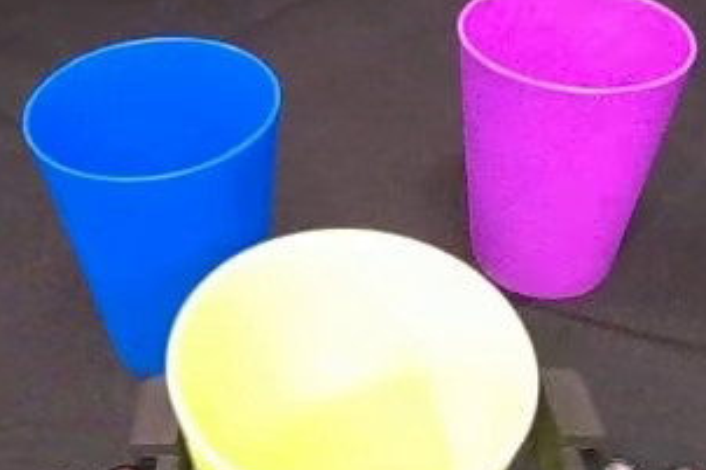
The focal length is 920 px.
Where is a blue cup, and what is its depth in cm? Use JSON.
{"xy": [150, 134], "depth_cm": 26.8}
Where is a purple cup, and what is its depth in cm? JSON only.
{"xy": [571, 64], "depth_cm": 29.2}
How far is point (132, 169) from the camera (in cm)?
27.1
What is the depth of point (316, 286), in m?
0.18
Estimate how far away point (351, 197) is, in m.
0.33
